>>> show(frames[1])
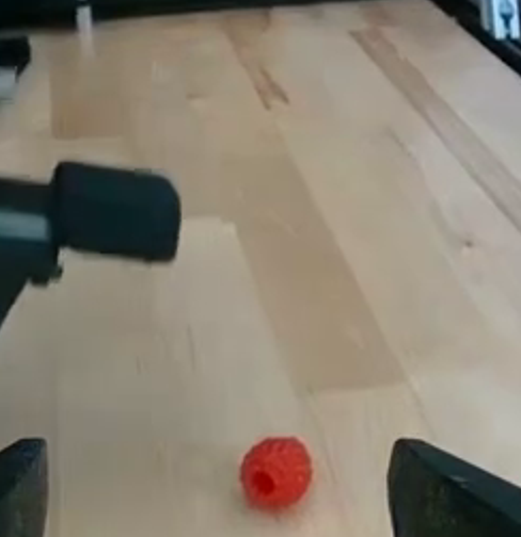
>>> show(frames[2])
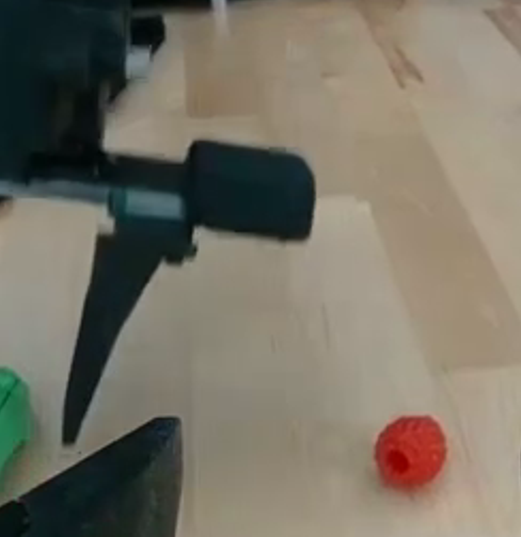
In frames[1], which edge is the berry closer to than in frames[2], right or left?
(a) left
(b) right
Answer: a
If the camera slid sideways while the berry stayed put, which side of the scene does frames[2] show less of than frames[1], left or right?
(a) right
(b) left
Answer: a
